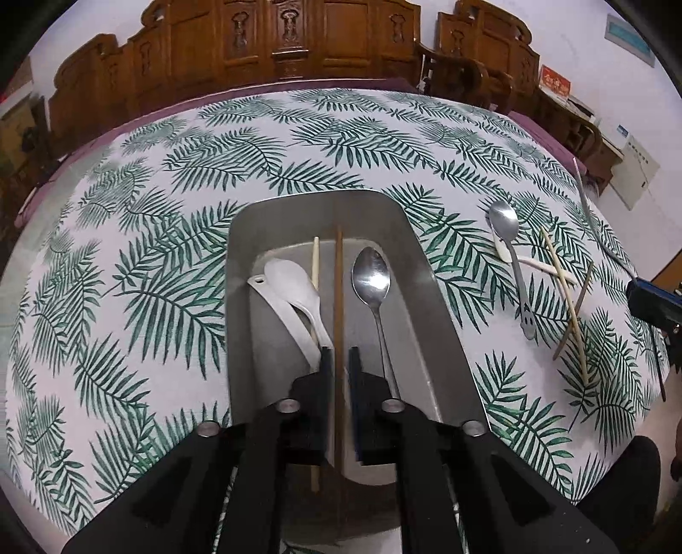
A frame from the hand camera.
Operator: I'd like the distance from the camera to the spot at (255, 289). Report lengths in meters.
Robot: 0.184m
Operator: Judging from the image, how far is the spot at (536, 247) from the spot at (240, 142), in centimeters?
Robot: 42.7cm
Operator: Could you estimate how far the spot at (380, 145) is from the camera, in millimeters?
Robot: 322mm
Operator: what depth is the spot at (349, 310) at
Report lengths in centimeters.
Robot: 19.1cm
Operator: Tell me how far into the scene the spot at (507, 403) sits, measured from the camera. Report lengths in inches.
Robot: 6.2in
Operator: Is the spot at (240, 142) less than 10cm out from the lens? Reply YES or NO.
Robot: NO
